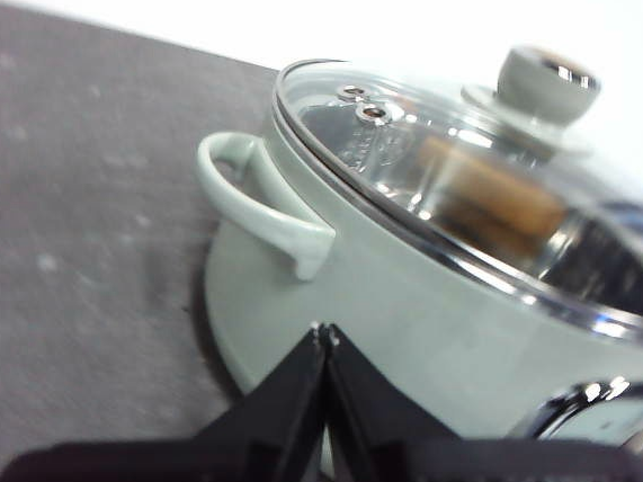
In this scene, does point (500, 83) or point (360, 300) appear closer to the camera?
point (360, 300)

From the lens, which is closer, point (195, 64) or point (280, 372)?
point (280, 372)

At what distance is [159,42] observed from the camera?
26.76 inches

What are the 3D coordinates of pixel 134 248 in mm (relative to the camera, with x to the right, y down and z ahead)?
(-120, 5, 329)

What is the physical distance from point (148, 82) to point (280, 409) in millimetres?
539

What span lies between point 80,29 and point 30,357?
1.649 feet

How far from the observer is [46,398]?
0.748ft

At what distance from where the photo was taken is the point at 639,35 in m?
0.790

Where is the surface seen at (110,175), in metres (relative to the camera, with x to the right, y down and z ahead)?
(-0.158, -0.050, 0.387)

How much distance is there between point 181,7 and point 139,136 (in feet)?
1.061

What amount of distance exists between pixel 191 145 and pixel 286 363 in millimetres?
398

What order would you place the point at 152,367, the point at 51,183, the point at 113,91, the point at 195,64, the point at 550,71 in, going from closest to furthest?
the point at 550,71 < the point at 152,367 < the point at 51,183 < the point at 113,91 < the point at 195,64

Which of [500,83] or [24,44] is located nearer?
[500,83]

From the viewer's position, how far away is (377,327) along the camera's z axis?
18.6 centimetres

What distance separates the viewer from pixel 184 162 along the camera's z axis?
0.441m

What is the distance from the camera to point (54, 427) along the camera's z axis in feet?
0.719

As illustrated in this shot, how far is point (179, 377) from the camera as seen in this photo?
262mm

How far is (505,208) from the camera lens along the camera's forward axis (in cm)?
32.1

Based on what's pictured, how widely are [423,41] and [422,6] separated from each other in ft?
0.182

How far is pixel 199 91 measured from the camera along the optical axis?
585 mm

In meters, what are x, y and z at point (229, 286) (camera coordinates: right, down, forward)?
(-0.044, 0.022, 0.244)

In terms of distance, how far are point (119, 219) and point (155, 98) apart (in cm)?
22.6

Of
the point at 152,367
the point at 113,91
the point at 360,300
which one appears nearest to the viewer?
the point at 360,300
